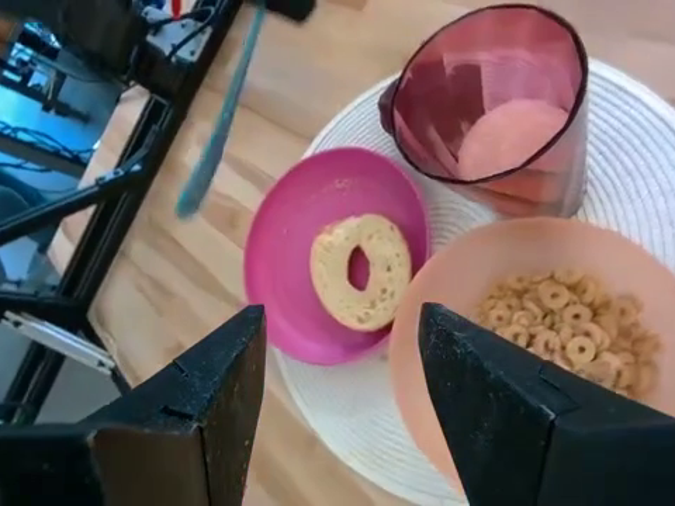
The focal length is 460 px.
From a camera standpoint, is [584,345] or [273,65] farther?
[273,65]

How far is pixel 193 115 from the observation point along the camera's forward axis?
1.973ft

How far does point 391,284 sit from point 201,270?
0.856 ft

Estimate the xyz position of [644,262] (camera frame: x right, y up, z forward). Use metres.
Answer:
(0.165, -0.005, 0.253)

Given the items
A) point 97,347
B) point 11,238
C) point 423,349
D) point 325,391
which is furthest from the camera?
point 97,347

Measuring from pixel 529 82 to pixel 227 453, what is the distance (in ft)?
0.854

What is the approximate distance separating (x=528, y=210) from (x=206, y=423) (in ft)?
0.838

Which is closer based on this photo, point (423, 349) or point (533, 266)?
point (423, 349)

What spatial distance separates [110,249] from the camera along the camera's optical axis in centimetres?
63.2

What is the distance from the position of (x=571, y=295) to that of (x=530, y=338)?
36 mm

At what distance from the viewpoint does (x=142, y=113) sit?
2.068 feet

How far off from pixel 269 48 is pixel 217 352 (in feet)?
1.770

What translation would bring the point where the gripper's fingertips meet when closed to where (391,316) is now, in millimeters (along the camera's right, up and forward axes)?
(38, -32, 253)

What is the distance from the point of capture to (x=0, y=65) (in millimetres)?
1268

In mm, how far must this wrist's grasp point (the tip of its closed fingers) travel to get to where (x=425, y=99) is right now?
183

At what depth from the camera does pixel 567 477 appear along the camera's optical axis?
0.195 feet

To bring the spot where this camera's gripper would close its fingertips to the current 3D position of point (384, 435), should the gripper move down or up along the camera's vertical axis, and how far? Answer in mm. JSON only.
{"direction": "down", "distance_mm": 130}

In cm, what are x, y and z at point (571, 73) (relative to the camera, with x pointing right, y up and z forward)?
(10.8, 8.3, 21.6)

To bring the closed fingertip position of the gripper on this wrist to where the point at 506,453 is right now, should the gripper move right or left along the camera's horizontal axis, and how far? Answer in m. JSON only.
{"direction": "right", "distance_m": 0.023}

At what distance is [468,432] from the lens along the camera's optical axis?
0.277ft

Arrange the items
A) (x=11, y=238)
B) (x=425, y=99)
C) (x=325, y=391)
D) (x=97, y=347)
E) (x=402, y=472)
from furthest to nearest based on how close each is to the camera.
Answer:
1. (x=97, y=347)
2. (x=11, y=238)
3. (x=325, y=391)
4. (x=402, y=472)
5. (x=425, y=99)

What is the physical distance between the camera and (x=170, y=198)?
59.4 centimetres

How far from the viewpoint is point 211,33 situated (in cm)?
58.4

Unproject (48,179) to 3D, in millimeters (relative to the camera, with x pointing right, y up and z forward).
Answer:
(-958, 245, 1445)

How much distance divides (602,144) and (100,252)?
0.612m

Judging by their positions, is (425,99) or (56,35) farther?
(56,35)

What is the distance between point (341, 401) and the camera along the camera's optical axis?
0.400 metres
